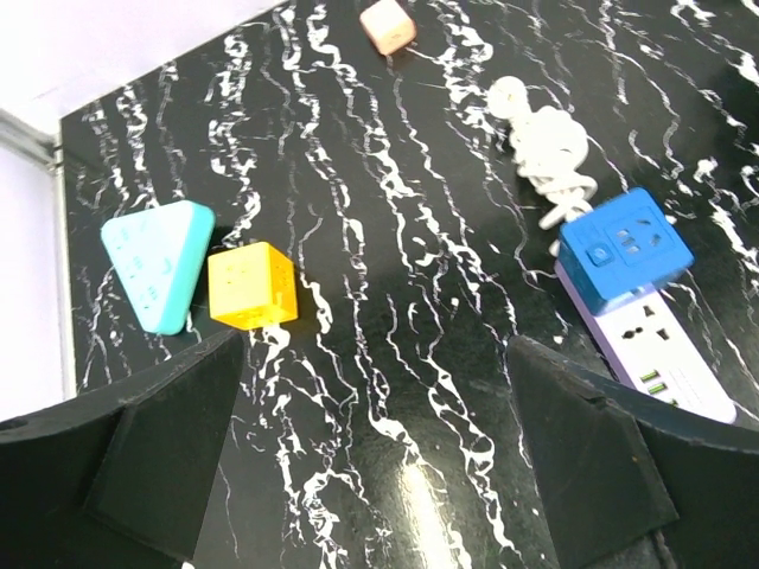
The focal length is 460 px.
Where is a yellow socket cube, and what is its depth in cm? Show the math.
Location: (252, 277)
Edge pixels: (209, 290), (294, 282)
Span in pixels = √((294 − 209)² + (290 − 282)²) = 85 px
Physical span ≈ 7.7 cm
Distance from the camera = focal length × physical span / span in pixels = 460 × 7.7 / 85 = 41.7 cm
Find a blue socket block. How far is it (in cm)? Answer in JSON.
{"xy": [620, 251], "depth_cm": 29.2}
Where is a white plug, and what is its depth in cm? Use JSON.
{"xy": [652, 356], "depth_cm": 32.6}
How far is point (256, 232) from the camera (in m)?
0.48
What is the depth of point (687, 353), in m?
0.32
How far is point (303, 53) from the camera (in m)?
0.54
